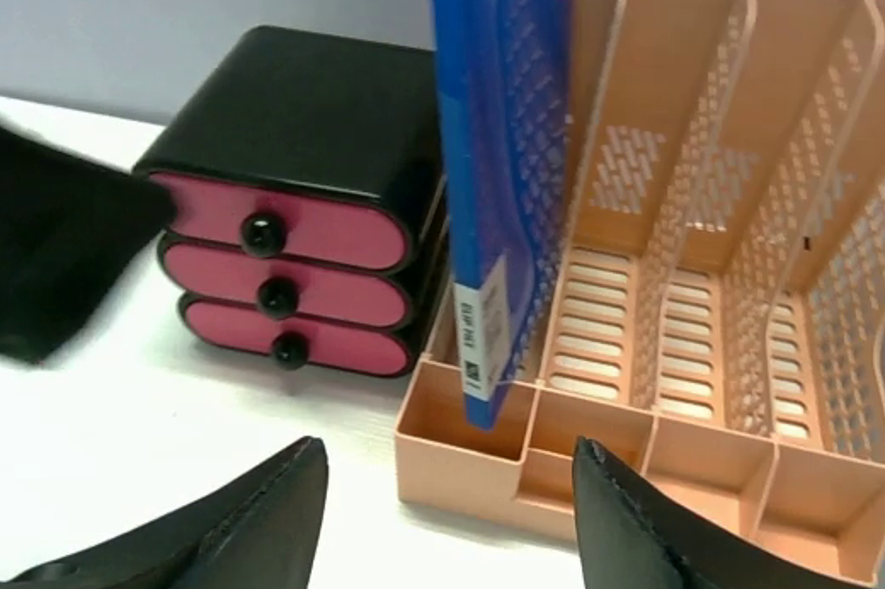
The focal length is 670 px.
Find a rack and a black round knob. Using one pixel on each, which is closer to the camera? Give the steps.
Rack: at (785, 130), depth ≈ 53.0 cm
Black round knob: at (262, 228), depth ≈ 42.1 cm
Depths: 42.1 < 53.0
Closer to the camera: black round knob
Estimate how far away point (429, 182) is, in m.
0.452
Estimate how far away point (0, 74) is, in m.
0.747
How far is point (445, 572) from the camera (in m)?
0.456
